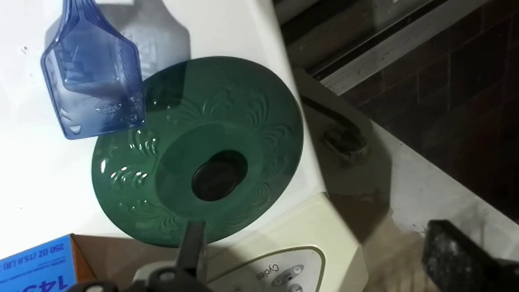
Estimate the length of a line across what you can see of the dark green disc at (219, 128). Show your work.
Physical span: about 24.3 cm
Endpoints: (132, 236), (268, 69)
Span in the image = sqrt((268 - 132)^2 + (236 - 69)^2) = 215 px
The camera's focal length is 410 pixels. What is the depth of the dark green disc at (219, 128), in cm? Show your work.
Distance from the camera = focal length * physical span / span in the image = 410 * 24.3 / 215 = 46.3 cm
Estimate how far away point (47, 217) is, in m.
0.43
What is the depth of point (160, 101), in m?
0.39
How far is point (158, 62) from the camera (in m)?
0.38
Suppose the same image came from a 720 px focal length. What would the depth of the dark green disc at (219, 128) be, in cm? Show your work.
Distance from the camera = focal length * physical span / span in the image = 720 * 24.3 / 215 = 81.4 cm
